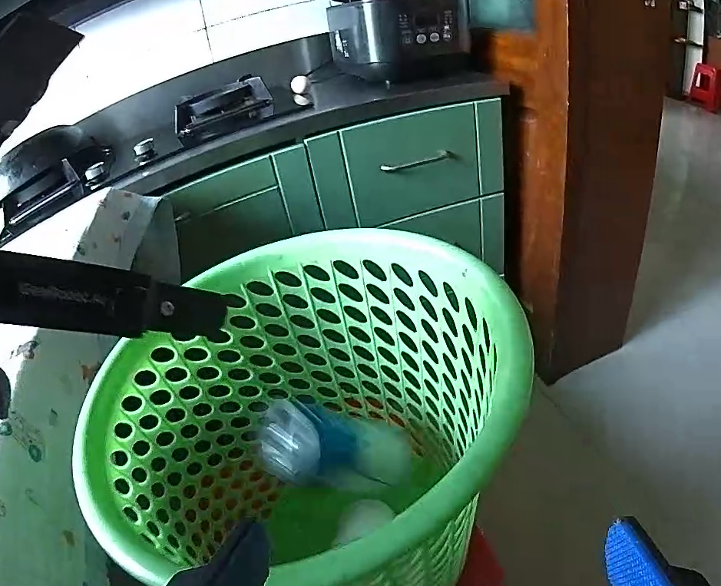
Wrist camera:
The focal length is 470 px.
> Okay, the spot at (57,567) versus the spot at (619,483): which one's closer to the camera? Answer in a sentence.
Weighing the spot at (57,567) against the spot at (619,483) for camera distance, the nearer is the spot at (57,567).
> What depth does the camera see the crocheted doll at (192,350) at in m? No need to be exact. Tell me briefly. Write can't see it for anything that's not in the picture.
can't see it
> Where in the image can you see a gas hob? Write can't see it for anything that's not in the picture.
(219,104)
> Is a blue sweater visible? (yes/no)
no
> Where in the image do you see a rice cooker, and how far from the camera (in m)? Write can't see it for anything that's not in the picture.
(398,25), 0.82 m
